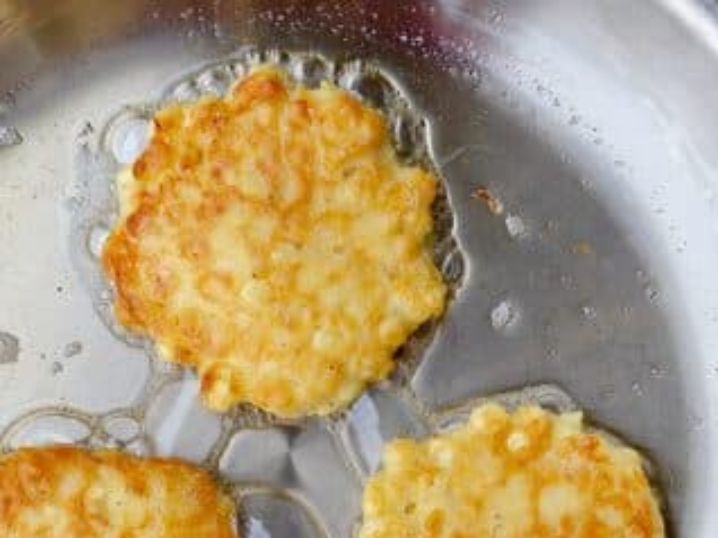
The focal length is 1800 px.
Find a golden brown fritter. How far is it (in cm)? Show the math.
Pixel: (274, 245)
Edge pixels: (174, 105), (373, 380)
Apparent size = √((373 - 174)² + (380 - 105)²) = 339 px
True size ≈ 8.4 cm
Depth = focal length × true size / apparent size = 1800 × 8.4 / 339 = 44.6 cm
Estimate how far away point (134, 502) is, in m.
0.440
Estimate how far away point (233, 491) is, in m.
0.455
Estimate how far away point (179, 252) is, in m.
0.441
